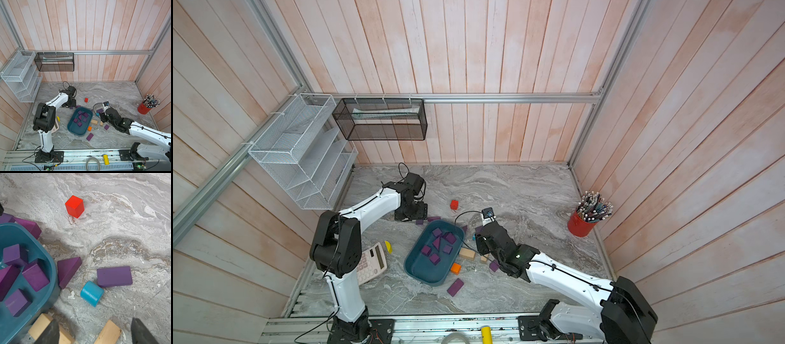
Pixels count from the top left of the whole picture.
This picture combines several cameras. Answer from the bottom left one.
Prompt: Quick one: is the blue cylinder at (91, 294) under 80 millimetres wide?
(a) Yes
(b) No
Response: (a)

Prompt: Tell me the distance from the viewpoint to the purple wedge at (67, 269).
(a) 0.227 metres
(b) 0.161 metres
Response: (a)

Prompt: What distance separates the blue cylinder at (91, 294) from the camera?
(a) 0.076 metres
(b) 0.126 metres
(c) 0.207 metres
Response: (c)

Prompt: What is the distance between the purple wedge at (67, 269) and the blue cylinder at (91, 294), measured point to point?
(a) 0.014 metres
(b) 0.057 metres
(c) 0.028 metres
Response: (b)

